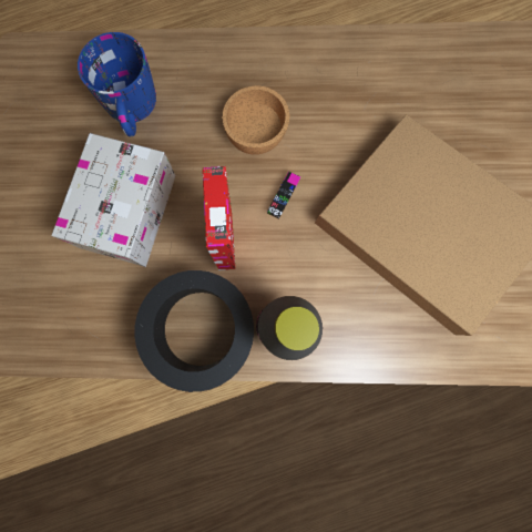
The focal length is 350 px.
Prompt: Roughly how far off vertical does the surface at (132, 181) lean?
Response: 90 degrees

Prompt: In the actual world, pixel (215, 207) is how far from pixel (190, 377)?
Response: 6 inches

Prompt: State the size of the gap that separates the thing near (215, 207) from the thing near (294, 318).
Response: 2 inches

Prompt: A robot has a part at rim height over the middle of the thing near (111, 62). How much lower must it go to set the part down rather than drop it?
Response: 2 inches

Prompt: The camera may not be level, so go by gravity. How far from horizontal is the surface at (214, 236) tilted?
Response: 0 degrees

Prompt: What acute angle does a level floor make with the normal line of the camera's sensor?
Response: 80 degrees

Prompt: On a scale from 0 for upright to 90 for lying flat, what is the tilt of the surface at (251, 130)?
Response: 90 degrees

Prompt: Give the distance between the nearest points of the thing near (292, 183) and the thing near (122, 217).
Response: 4 inches

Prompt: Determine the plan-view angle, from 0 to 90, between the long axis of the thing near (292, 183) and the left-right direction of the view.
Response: 63 degrees

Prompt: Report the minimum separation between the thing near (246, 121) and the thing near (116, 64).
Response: 3 inches

